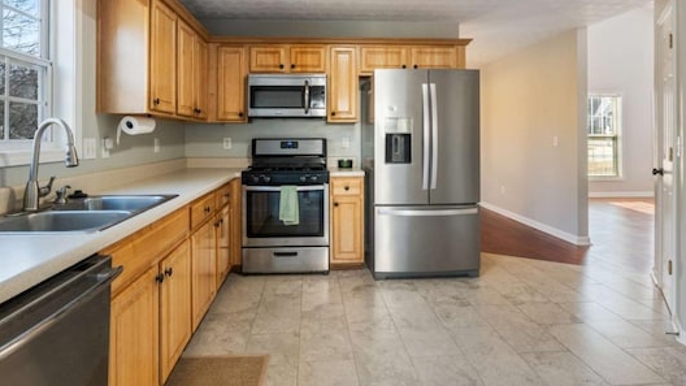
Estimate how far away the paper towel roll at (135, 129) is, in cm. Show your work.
Endpoints: (115, 134), (155, 120)
Real span ~ 26.2 cm
Apparent span = sqrt((155 - 115)**2 + (134 - 120)**2) = 42 px
Focal length ~ 400 px
Depth = focal length * real span / apparent span = 400 * 26.2 / 42 = 249.5 cm
